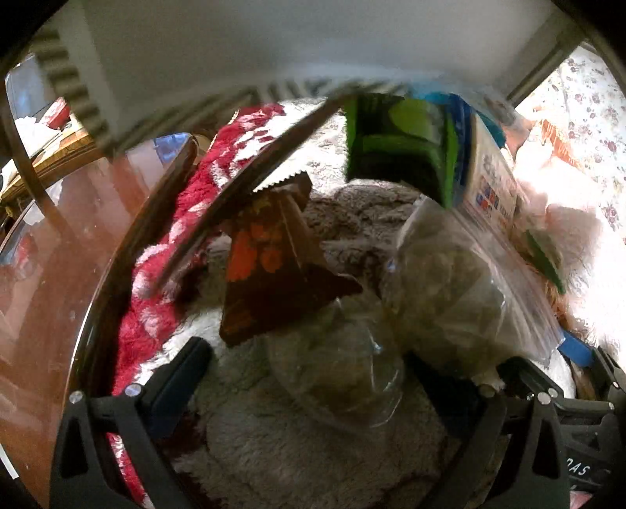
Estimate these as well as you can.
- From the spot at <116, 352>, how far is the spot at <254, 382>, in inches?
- 4 in
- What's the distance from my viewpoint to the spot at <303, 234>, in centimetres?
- 8 cm
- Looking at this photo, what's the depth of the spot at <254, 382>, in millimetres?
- 94 mm
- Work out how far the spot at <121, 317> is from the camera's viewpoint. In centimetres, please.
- 11 cm
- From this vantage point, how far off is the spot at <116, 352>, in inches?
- 4 in
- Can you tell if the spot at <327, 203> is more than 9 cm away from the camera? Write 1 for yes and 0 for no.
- 1
